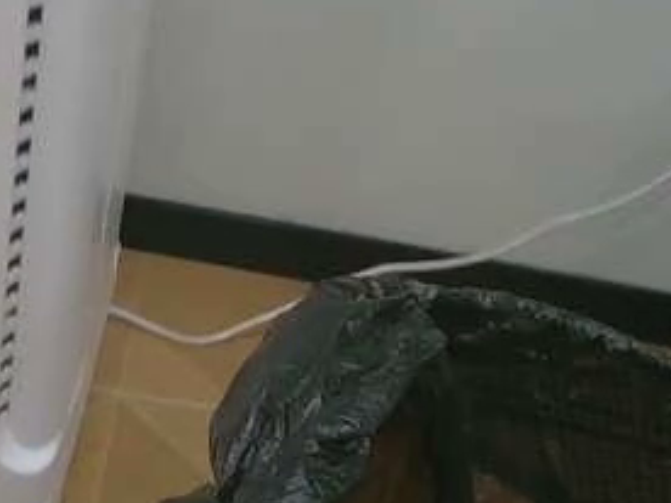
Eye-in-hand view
Of the pair the point at (643, 71) and the point at (61, 61), the one farther out is the point at (643, 71).
The point at (363, 334) lies at a distance from the point at (278, 278) of about 711 mm.
The distance from the camera to the point at (363, 334) is 264 mm.
The point at (278, 278) appears at a camera distance of 972 mm.
